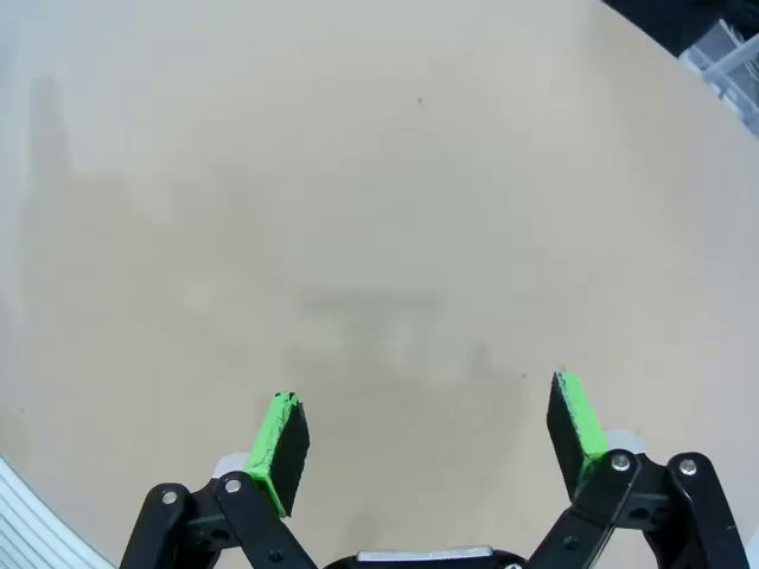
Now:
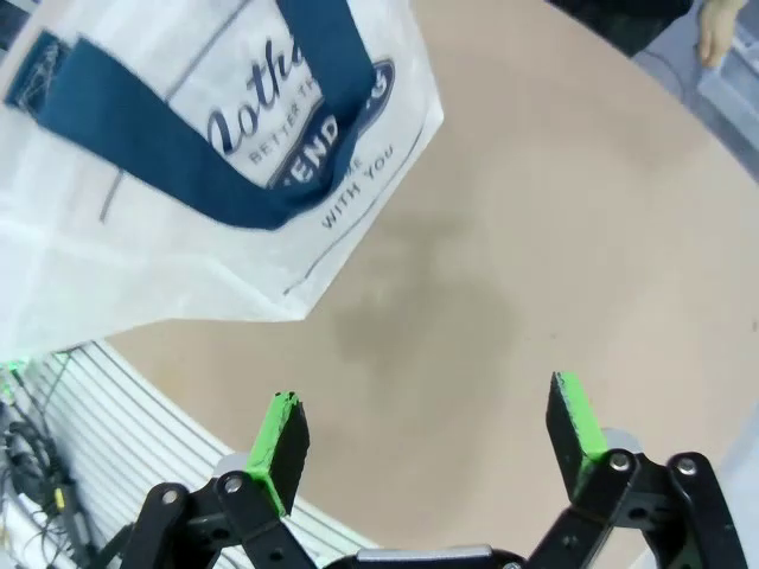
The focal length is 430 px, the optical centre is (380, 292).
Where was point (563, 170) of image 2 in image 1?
[561, 126]
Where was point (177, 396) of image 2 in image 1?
[27, 457]
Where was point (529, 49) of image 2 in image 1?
out of view
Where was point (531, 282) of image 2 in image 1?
[533, 280]
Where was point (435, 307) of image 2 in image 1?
[389, 323]
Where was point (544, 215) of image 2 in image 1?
[543, 184]
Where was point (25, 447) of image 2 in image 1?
out of view
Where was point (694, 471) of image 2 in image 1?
on the gripper
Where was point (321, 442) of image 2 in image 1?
hidden
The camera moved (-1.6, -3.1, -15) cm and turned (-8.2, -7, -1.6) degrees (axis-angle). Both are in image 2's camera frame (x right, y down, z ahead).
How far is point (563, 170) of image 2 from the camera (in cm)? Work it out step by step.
Same point in image 1: (561, 126)
Lens distortion: too large to triangulate
Depth ≈ 38.9 cm
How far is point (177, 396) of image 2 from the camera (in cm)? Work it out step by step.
Same point in image 1: (27, 457)
Lens distortion: too large to triangulate
Depth ≈ 41.5 cm
